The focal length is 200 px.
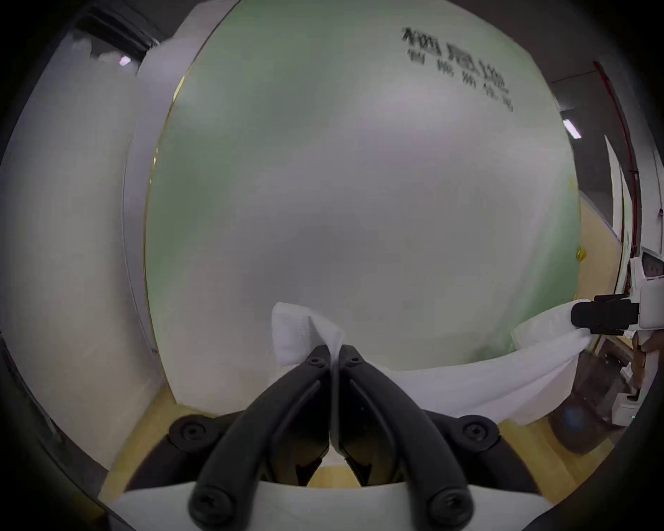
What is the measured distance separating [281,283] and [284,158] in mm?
165

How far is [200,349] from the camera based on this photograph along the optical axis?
226 millimetres

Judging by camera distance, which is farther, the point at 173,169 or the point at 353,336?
the point at 353,336

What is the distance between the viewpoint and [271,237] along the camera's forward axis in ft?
0.80

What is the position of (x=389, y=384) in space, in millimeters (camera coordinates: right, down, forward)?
(23, 48, 70)

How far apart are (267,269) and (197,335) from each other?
0.450ft

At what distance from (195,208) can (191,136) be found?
0.10 meters

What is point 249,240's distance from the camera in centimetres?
23.3

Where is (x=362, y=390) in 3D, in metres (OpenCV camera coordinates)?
(0.012, 0.050, 0.069)

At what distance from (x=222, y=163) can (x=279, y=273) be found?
0.16 meters

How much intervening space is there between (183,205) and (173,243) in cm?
4.6

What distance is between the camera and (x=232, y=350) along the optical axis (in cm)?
24.6

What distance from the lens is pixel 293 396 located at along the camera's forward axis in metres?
0.06

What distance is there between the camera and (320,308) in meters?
0.28

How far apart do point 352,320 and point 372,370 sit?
0.23 metres

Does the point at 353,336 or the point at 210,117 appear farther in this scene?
the point at 353,336

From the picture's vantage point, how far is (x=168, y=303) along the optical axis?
20.1 centimetres

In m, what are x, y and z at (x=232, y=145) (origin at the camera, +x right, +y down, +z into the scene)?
(-0.124, -0.150, 0.202)

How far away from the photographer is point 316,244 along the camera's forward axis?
268 mm

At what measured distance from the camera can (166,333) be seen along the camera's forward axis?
0.20m
